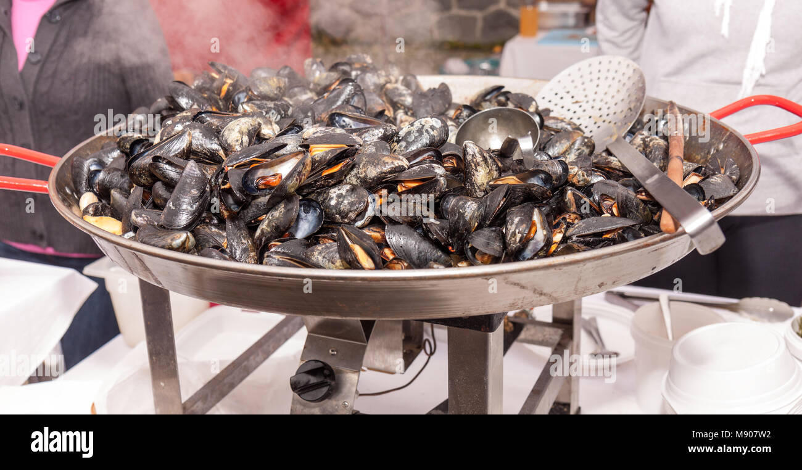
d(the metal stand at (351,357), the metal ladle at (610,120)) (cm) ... 35
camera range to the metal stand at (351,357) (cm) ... 67
